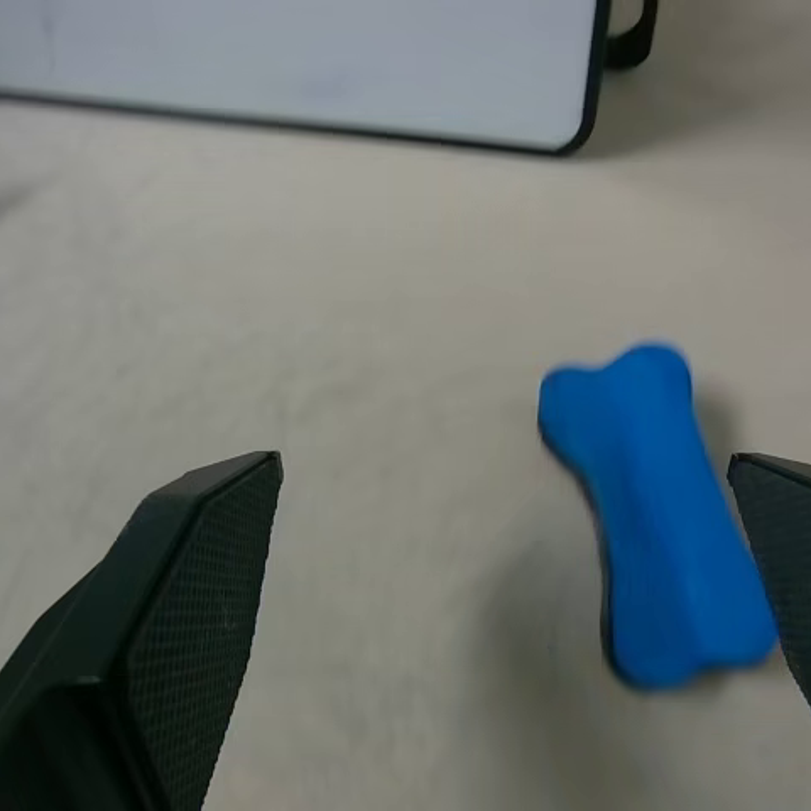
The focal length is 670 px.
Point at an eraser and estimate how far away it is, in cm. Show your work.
Position in the image: (659, 514)
Edge pixels: (609, 363), (701, 674)
Size in the image = sqrt((701 - 609)^2 + (674 - 363)^2) = 324 px
Physical size: about 7.3 cm
Depth = focal length * physical size / size in the image = 670 * 7.3 / 324 = 15.1 cm
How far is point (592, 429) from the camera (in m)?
0.162
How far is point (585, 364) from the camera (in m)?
0.189
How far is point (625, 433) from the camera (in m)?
0.156
